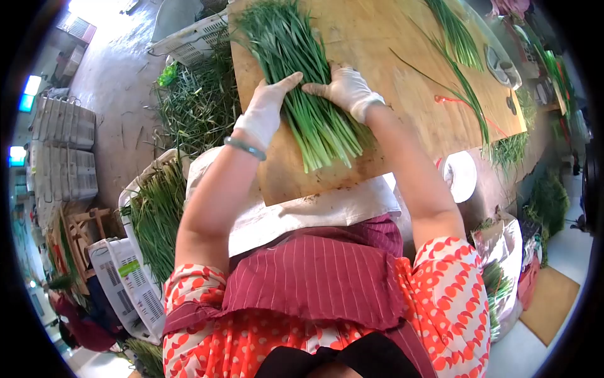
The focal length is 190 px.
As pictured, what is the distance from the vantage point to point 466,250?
0.508 ft

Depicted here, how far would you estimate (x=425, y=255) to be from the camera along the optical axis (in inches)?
7.50

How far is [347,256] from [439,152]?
0.992 ft

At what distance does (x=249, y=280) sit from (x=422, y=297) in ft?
0.572

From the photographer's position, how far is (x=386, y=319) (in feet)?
0.447

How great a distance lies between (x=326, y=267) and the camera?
7.92 inches

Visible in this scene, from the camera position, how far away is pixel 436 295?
0.137 meters

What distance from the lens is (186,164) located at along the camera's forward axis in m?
0.513

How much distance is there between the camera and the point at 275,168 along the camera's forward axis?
0.349 meters

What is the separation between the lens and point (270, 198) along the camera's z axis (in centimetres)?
35.2

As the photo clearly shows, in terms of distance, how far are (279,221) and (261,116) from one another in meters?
0.189

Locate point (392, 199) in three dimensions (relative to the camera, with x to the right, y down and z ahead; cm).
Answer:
(17.0, 2.3, 34.6)

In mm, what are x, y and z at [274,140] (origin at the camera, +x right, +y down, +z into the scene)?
(-54, -88, 346)

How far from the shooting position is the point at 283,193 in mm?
350

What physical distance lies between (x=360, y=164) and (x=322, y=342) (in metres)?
0.288

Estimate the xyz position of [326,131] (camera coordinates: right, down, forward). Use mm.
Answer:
(36, -92, 302)

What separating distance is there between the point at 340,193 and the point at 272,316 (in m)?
0.257
